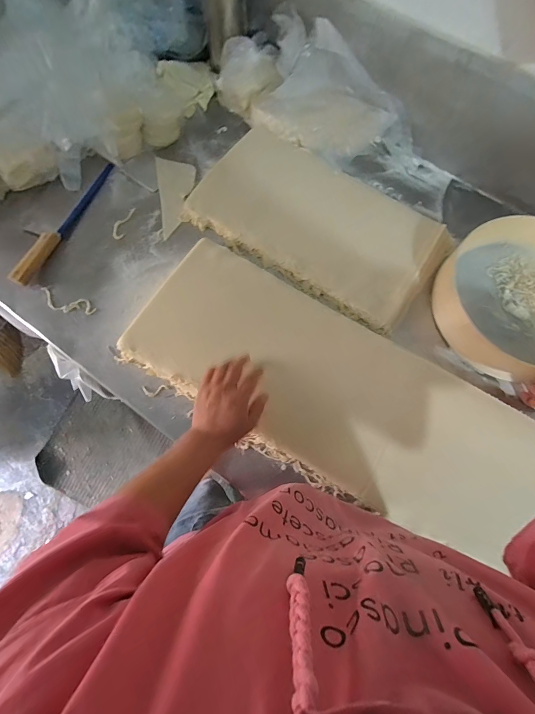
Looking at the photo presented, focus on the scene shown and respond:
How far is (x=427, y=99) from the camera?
0.634 m

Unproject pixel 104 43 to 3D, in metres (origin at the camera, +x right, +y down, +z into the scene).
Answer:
(-0.303, -0.582, 0.608)

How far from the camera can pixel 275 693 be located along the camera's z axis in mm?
159

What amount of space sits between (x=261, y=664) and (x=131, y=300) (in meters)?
0.586

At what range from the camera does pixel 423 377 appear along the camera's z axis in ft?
1.767

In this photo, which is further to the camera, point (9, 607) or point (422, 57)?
point (422, 57)

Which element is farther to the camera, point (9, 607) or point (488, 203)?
point (488, 203)

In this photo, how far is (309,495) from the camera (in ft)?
1.272

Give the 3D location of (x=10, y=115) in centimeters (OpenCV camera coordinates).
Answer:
(-45.1, -42.4, 57.5)

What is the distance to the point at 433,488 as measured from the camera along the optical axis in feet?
1.668

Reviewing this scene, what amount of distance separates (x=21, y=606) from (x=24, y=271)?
57.0 centimetres

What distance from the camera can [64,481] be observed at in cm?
119.7

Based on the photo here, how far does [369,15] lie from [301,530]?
0.822m

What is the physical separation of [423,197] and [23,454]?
59.89 inches

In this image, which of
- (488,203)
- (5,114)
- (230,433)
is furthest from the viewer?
(488,203)

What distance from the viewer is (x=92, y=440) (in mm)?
1229

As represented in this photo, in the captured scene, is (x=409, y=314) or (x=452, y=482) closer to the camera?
(x=452, y=482)

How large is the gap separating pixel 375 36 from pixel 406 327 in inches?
20.76

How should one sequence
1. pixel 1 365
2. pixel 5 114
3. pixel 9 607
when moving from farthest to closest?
1. pixel 1 365
2. pixel 5 114
3. pixel 9 607

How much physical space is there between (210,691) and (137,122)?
85.7 cm

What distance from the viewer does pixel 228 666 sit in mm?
168

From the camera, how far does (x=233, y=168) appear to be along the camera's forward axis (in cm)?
66.8

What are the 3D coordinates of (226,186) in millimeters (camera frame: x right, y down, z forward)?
(-82, -338, 650)
